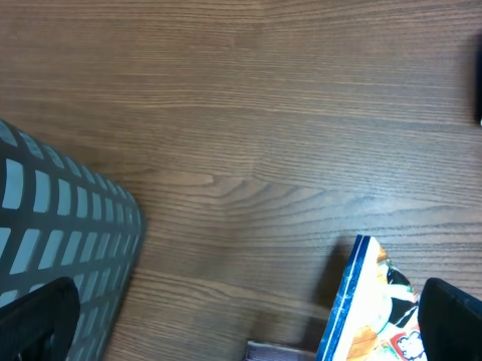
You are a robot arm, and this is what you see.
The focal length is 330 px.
**How much does the wrist need to advance for the fingertips to be even with the grey plastic basket at (x=31, y=221)?**
8.5cm

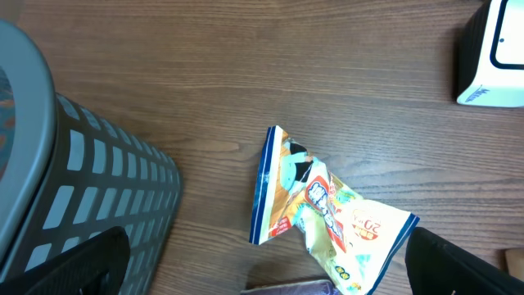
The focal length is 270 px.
**How much does the wrist need to advance for the fingertips to be even with the grey plastic basket at (x=90, y=180)?**
8.4cm

